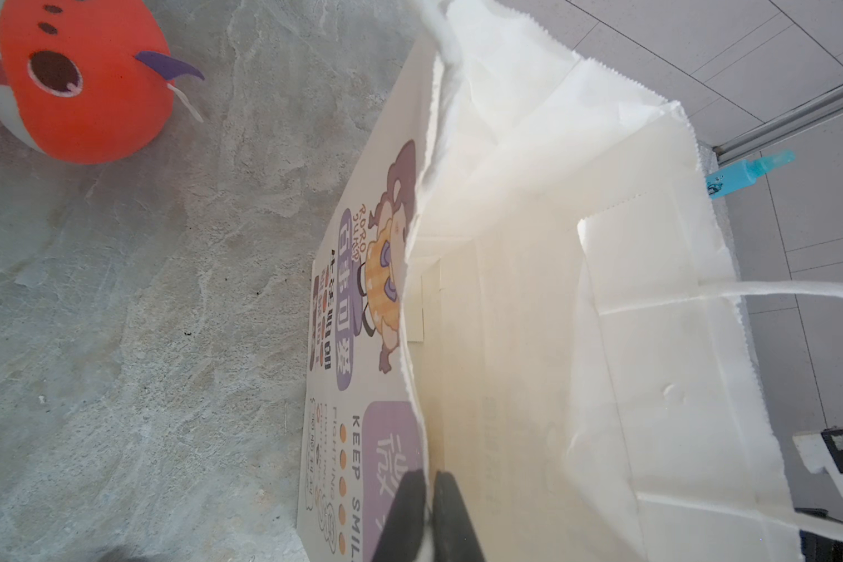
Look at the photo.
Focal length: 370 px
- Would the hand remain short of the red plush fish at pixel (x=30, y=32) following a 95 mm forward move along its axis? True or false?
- True
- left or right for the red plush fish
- Left
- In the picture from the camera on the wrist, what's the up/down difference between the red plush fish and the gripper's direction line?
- 108 mm up
